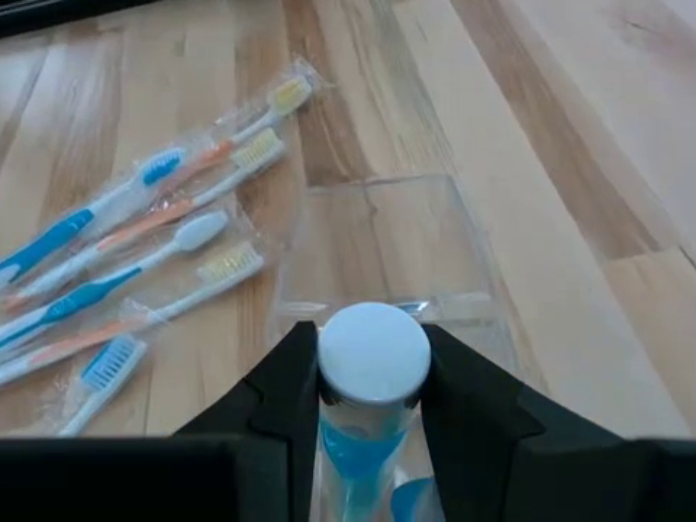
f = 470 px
Which has more distance from the camera: the surface at 674,427 or the surface at 560,427?

The surface at 674,427.

I need the actual distance from the surface at 560,427 to the surface at 68,454, not the on-screen one.

5.6 centimeters.

Length of the straight line joining the surface at 164,313 and the surface at 674,427?

22.7 centimeters.

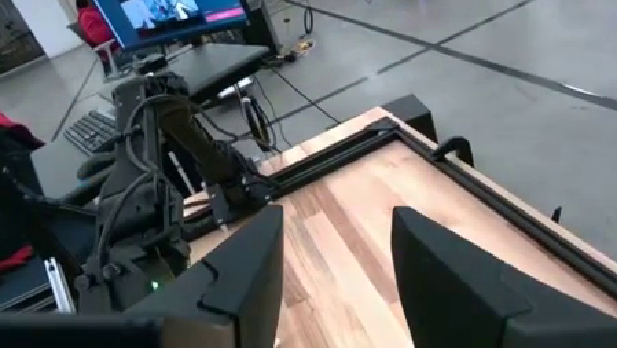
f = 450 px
Which has more distance from the camera: the surface at 555,51 or the surface at 102,145?

The surface at 555,51.

I need the actual distance from the surface at 238,200 to the surface at 51,176, not the on-screen one.

73.2 centimeters.

Length of the straight line joining the surface at 489,158 and the surface at 555,51?

117.1 centimeters.

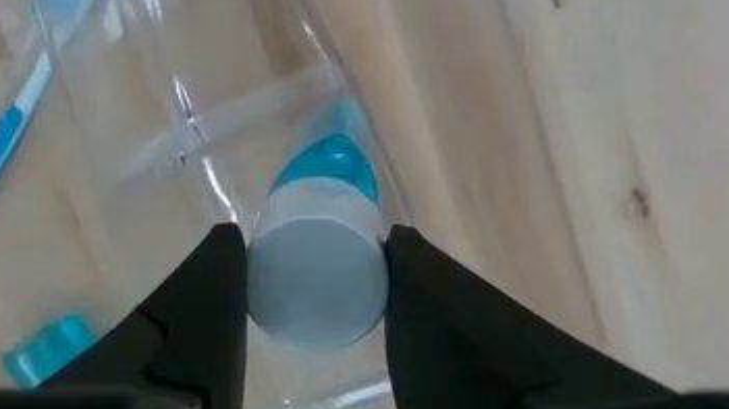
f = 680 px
I need the actual distance from the surface at 250,67 to the surface at 140,277, not the on-screen one.

8.8 centimeters.

Length of the straight line joining the surface at 275,171 and the surface at 561,73?

9.9 centimeters.

